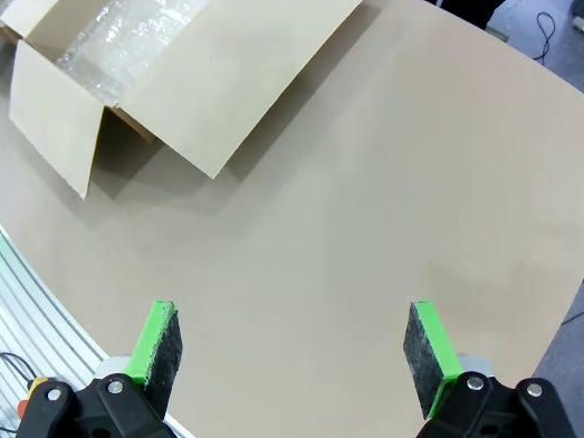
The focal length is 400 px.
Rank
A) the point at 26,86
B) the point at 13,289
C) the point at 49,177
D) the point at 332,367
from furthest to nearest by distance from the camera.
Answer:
the point at 13,289 → the point at 49,177 → the point at 26,86 → the point at 332,367

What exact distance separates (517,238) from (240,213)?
30.1 centimetres

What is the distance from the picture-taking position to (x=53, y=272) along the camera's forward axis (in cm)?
46.2

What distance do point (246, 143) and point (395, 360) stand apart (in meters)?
0.286

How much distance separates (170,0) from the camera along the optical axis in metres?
0.520

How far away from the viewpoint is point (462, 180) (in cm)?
40.6

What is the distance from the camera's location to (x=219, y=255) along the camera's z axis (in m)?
0.430

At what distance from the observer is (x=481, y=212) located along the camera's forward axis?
1.295 ft

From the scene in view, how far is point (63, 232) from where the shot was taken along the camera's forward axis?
472mm

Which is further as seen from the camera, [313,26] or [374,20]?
[374,20]

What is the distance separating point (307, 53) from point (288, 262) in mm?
221

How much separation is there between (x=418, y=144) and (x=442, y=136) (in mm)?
31

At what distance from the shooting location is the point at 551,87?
412 mm

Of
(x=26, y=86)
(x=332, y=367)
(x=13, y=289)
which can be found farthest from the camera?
(x=13, y=289)

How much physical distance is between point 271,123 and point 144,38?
247mm

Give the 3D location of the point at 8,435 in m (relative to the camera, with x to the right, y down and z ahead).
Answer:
(-0.557, 0.424, 0.565)

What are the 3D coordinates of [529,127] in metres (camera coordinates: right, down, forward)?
(0.277, -0.106, 0.406)

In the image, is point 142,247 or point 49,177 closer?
point 142,247

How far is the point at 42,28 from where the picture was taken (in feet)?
1.490

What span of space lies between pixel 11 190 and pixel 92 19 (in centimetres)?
28.5

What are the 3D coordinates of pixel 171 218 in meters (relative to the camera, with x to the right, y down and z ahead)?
(-0.138, 0.000, 0.449)

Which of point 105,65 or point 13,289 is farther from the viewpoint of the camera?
point 13,289

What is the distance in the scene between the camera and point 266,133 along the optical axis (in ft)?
1.491
